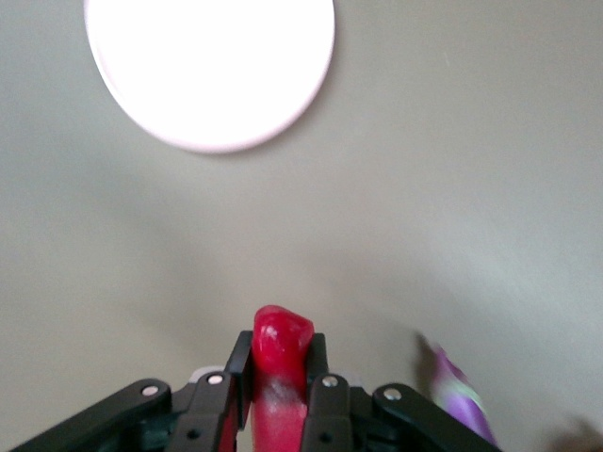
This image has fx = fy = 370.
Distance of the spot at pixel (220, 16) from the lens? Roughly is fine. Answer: 306 millimeters
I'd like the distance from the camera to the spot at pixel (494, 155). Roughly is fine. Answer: 325 millimeters
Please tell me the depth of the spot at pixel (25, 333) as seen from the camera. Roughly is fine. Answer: 352 millimeters
